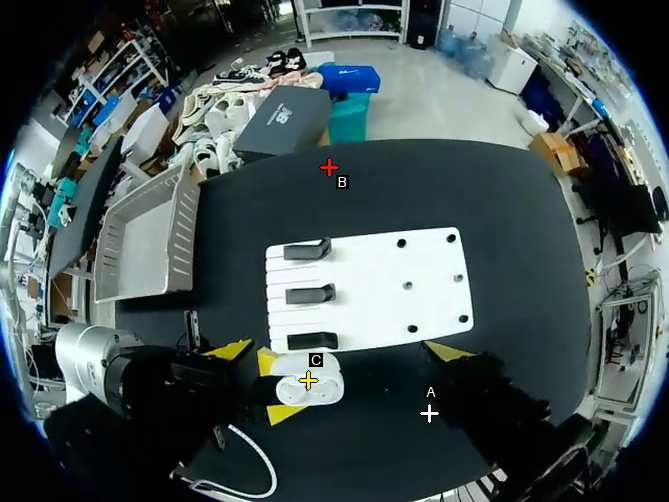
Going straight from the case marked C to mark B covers 32.9 centimeters.
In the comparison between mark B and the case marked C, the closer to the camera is the case marked C.
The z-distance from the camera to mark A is 25.8 centimeters.
